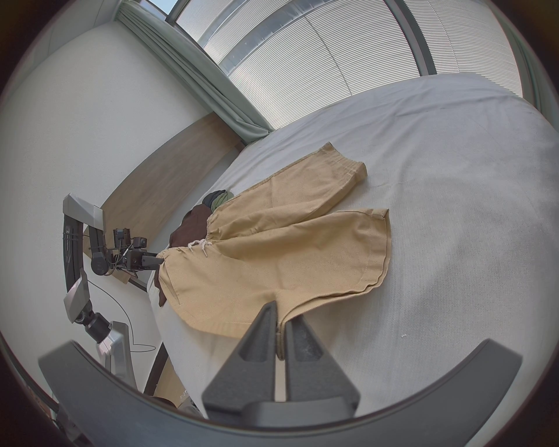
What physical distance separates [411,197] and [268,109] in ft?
4.42

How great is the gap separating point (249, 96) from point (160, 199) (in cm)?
107.1

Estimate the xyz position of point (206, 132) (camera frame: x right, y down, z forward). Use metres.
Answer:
(-0.609, -0.770, 1.092)

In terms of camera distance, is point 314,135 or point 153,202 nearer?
point 314,135

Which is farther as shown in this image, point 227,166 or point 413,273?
point 227,166

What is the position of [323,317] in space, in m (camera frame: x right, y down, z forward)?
(0.051, 0.106, 0.149)

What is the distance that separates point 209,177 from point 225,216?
2.751 ft

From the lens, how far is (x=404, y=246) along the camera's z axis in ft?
0.46

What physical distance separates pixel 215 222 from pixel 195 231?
0.439 feet

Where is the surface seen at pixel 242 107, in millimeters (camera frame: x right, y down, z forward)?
(-301, -966, 1051)

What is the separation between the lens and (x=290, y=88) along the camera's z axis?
2.988 feet

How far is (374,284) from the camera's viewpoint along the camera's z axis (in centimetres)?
13.6

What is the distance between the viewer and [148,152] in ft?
2.58

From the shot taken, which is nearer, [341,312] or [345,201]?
[341,312]

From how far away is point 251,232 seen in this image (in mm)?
330

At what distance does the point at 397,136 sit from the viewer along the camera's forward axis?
0.846 feet

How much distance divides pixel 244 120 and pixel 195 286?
1.33 metres

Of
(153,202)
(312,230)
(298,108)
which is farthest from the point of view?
(298,108)

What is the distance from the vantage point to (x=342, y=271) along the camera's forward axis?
6.91 inches

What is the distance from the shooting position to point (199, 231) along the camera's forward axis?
1.688ft

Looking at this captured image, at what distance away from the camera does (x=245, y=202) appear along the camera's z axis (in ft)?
1.47

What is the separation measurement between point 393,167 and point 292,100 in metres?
1.17

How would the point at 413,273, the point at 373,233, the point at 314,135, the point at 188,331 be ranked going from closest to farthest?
the point at 413,273
the point at 373,233
the point at 188,331
the point at 314,135
